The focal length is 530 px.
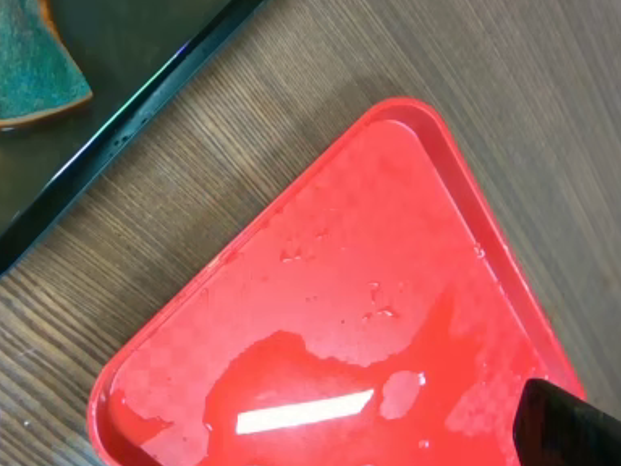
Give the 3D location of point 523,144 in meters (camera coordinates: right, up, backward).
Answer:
(0.165, 0.070, -0.429)

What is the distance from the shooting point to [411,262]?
390 millimetres

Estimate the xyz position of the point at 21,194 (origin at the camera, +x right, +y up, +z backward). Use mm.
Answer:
(-143, 19, -245)

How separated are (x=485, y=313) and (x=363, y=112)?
0.664ft

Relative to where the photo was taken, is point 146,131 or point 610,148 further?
point 610,148

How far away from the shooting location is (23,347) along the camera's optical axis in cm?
26.5

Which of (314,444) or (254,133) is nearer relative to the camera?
(254,133)

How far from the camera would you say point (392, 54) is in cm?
35.0

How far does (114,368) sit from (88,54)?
0.170 metres

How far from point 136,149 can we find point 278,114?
89 millimetres

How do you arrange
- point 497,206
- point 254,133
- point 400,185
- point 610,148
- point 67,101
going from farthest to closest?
point 610,148
point 497,206
point 400,185
point 254,133
point 67,101

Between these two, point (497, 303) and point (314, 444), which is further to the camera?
point (497, 303)

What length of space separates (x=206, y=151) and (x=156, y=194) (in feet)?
0.125

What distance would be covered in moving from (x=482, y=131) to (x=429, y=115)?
71mm

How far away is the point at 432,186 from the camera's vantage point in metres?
0.386

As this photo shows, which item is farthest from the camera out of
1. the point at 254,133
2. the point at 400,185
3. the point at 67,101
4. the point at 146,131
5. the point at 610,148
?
the point at 610,148

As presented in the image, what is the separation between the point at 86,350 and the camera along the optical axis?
0.282m

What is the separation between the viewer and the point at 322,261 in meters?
0.351

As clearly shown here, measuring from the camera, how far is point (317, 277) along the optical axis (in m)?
0.351

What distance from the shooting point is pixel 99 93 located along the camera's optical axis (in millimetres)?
256

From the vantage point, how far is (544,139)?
17.38 inches

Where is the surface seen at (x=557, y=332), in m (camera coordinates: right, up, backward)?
(0.221, -0.090, -0.501)

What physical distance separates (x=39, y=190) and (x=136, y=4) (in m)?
0.107
